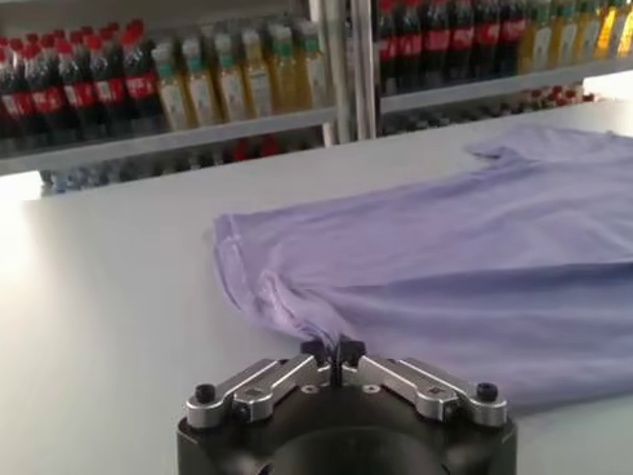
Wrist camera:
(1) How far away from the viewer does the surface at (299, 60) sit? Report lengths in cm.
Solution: approx. 107.1 centimetres
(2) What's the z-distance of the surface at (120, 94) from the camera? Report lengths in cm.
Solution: approx. 101.1 centimetres
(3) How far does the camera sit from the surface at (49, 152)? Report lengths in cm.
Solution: approx. 101.7 centimetres
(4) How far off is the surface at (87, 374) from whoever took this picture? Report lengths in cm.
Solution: approx. 29.7 centimetres
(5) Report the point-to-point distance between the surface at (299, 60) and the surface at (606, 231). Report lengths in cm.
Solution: approx. 86.9 centimetres
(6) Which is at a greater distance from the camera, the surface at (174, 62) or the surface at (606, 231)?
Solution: the surface at (174, 62)
